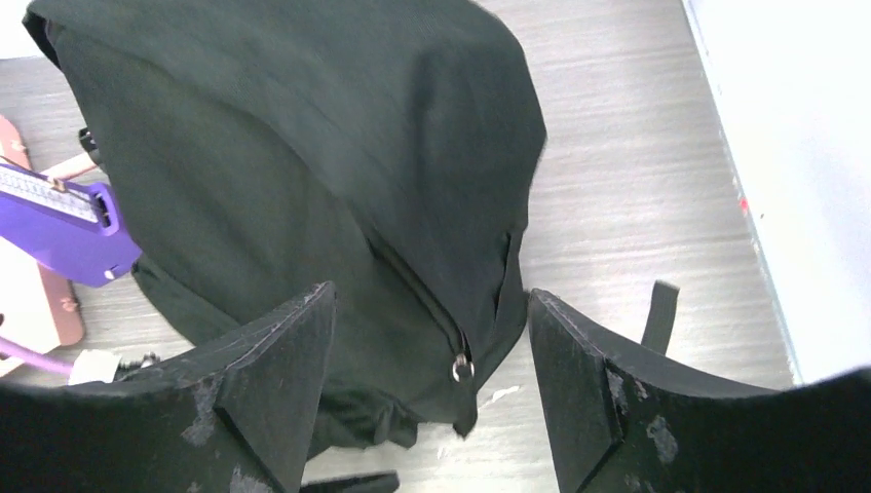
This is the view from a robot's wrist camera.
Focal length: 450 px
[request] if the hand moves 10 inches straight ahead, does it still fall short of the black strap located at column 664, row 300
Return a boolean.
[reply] False
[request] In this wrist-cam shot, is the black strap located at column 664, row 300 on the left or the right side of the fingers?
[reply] Right
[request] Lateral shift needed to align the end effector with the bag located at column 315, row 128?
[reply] Left by 1.5 inches
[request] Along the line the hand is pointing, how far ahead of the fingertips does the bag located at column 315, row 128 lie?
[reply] 1.6 inches
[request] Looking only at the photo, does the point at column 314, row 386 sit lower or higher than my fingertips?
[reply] Lower
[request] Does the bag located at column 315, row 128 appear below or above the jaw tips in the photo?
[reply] Above
